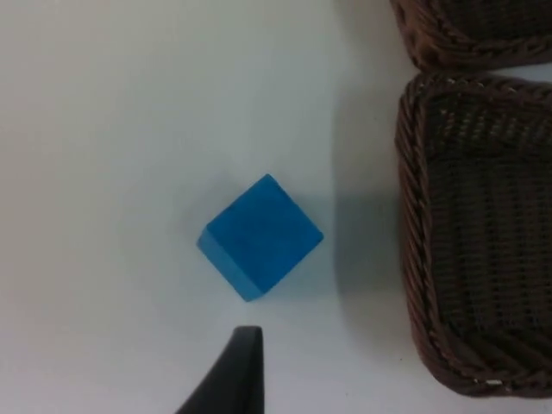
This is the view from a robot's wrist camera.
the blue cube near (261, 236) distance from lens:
29 centimeters
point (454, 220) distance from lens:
36 centimeters
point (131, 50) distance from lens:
35 centimeters
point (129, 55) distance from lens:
35 centimeters
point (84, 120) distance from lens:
33 centimeters
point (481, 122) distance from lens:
36 centimeters
